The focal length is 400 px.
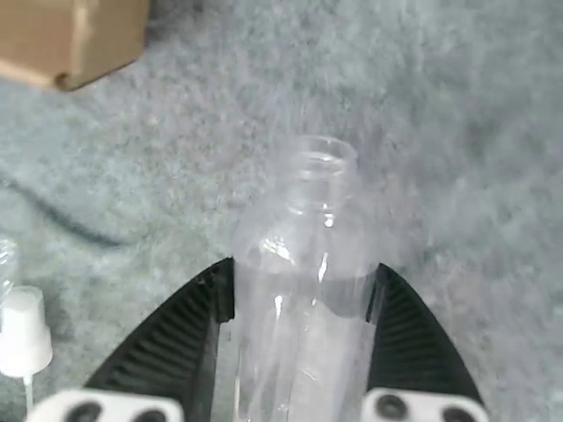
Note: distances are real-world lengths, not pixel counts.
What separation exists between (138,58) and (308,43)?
63 millimetres

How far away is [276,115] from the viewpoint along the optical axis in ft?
0.509

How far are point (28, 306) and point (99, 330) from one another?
3.5 cm

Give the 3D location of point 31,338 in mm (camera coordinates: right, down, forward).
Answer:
(-125, 61, 192)

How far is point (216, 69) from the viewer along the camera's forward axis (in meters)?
0.149

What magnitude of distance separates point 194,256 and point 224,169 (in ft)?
0.149

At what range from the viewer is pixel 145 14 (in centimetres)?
12.9

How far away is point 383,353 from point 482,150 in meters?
0.104

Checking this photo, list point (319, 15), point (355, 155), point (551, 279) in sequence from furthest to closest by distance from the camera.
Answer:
point (551, 279)
point (355, 155)
point (319, 15)

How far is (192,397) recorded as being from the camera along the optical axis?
8.0 centimetres

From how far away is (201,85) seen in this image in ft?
0.496

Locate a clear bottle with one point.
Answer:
(303, 255)

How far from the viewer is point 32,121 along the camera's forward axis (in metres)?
0.158

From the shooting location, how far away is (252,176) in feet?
0.544

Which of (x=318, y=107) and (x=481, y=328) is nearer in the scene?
(x=318, y=107)

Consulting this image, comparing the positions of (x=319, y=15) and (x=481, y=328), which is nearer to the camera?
(x=319, y=15)

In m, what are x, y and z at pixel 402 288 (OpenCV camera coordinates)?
(0.034, 0.023, 0.119)

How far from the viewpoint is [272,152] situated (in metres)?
0.161
